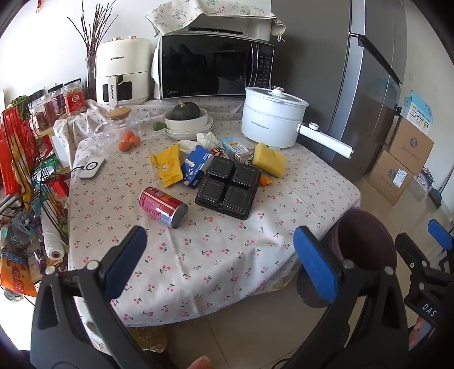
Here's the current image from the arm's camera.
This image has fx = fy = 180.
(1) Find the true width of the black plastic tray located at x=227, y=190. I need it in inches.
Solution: 4.2
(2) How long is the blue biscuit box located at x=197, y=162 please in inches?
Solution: 3.6
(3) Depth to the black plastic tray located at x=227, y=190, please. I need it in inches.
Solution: 13.7
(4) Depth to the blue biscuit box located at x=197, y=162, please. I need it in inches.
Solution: 15.3
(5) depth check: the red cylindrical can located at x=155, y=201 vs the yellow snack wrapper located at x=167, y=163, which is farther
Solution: yellow snack wrapper
